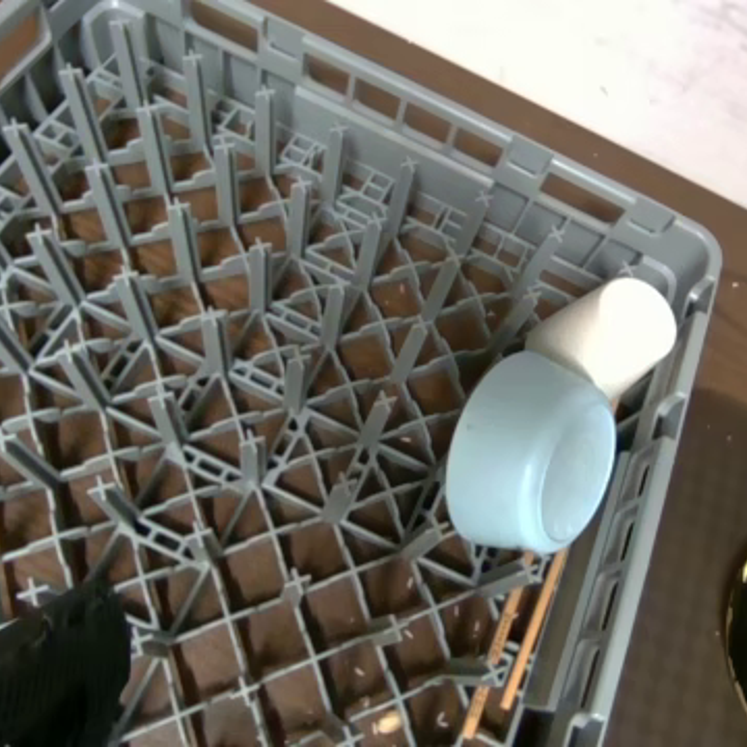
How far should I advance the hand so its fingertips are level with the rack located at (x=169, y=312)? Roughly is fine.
36 centimetres
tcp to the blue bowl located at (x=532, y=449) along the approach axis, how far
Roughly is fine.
22 centimetres
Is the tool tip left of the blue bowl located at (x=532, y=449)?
yes
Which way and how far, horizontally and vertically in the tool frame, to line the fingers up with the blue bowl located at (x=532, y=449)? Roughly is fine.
6 centimetres right, then 11 centimetres down
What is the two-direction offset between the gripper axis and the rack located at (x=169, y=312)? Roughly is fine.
17 centimetres left, then 9 centimetres down
